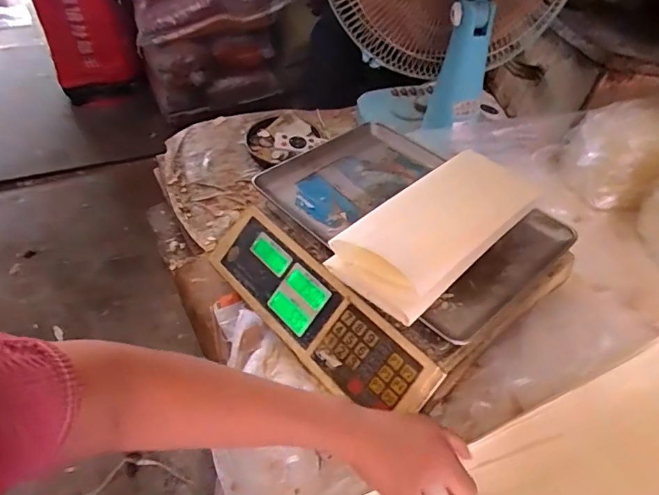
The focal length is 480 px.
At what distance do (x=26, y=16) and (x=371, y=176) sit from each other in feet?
6.942

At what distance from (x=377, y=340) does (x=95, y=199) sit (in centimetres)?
123.3

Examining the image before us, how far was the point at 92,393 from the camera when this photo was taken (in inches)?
13.02

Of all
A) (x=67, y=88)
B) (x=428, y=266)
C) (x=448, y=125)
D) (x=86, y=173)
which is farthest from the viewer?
(x=67, y=88)

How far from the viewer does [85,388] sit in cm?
32.9

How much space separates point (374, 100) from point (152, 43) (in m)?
0.915

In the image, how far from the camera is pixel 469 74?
73.6 centimetres

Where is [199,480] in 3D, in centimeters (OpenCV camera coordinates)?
(-24.9, 44.5, 92.4)

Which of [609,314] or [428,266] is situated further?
[609,314]

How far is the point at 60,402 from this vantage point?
291 millimetres

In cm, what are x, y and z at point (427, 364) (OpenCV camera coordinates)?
(9.6, 11.4, 47.3)

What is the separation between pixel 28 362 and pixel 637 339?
1.976 ft

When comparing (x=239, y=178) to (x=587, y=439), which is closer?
(x=587, y=439)

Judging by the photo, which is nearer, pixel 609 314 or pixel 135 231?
pixel 609 314

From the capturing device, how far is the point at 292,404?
0.388m

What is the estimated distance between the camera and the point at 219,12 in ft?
4.852

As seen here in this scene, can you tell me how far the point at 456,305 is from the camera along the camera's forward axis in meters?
0.494

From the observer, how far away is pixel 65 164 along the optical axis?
153.6 cm

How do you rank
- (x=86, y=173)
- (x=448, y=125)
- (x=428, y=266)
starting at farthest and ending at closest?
(x=86, y=173) > (x=448, y=125) > (x=428, y=266)

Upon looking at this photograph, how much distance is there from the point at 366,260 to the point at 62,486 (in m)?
0.799

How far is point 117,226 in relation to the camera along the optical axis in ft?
4.446

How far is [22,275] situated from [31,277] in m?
0.027

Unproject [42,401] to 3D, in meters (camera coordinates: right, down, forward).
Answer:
(-0.166, 0.089, 0.280)
